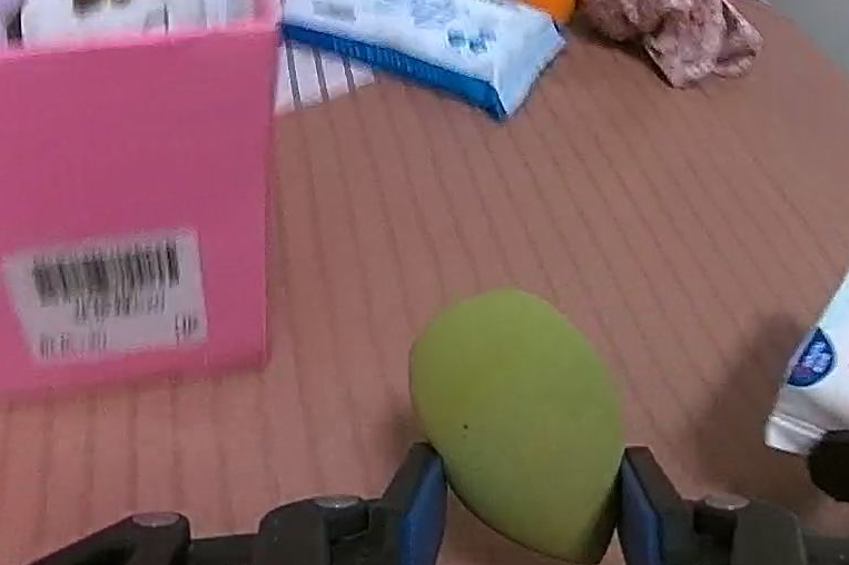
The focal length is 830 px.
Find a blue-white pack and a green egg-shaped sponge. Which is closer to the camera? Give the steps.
Blue-white pack: at (431, 29), depth: about 35.3 cm
Green egg-shaped sponge: at (516, 406), depth: about 14.2 cm
Compare the depths: 14.2 < 35.3
Answer: green egg-shaped sponge
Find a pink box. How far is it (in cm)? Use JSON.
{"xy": [16, 220], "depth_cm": 16.1}
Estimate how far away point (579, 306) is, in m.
0.278
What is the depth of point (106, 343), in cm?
19.8
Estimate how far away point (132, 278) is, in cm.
18.7
